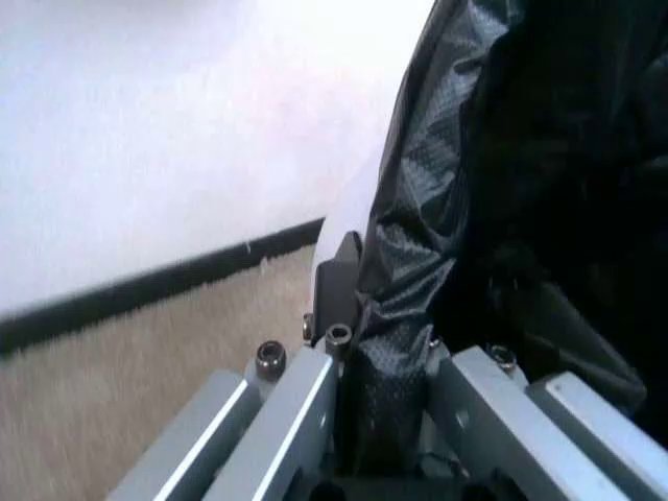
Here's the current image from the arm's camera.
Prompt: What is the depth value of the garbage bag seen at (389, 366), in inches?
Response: 3.3 inches

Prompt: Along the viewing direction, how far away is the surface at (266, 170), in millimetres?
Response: 590 millimetres

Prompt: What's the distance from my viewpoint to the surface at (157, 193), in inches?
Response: 18.2 inches

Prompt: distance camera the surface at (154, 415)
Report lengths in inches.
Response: 18.2 inches

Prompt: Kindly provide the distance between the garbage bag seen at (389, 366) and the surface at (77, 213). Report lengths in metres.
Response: 0.452 metres

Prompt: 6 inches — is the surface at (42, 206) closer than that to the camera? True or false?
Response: false

